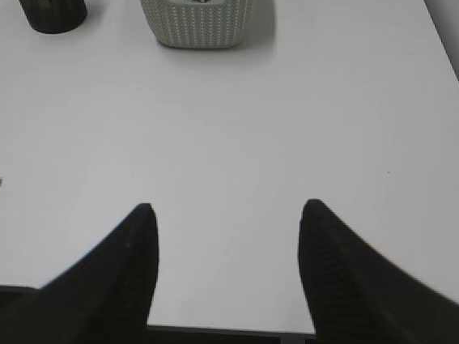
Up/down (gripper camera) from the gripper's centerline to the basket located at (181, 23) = up
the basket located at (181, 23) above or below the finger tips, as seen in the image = above
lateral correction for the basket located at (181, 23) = 5.0 cm left
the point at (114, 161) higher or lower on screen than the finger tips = higher
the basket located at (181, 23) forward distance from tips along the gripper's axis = 39.1 cm
